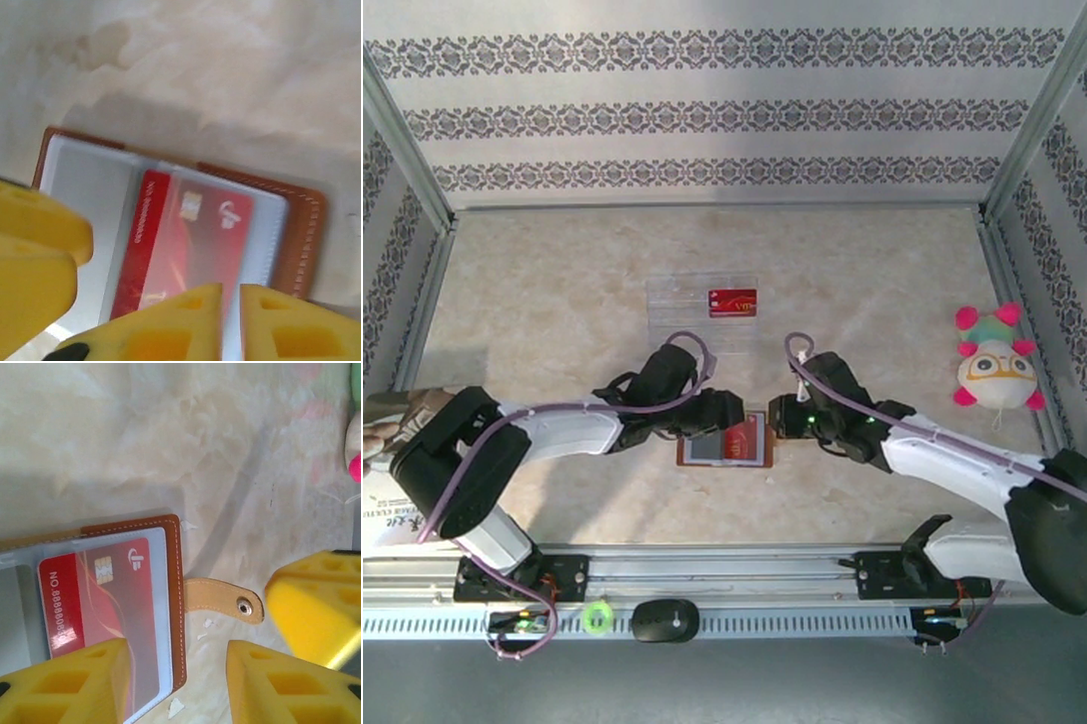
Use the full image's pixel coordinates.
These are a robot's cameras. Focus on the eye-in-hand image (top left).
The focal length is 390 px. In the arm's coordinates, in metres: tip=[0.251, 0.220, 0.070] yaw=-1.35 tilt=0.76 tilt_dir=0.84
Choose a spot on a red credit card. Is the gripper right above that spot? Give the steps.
Red credit card: pixel (190, 241)
Where the gripper would land: (304, 273)
Gap right in the image ≈ -0.045 m
Gap up in the image ≈ 0.011 m
Image right, in the arm's axes = (cos(yaw), sin(yaw)) = (cos(-1.35), sin(-1.35)) = (0.219, -0.976)
Image up, in the arm's axes = (-sin(yaw), cos(yaw)) = (0.976, 0.219)
Move = gap right * image right + gap up * image up = -0.045 * (0.219, -0.976) + 0.011 * (0.976, 0.219) = (0.001, 0.046) m
Target = tip + move = (0.251, 0.220) + (0.001, 0.046) = (0.252, 0.266) m
Length of the move = sqrt(0.001^2 + 0.046^2) = 0.046 m
Lined up (within 0.02 m)? 0.046 >= 0.02, so no
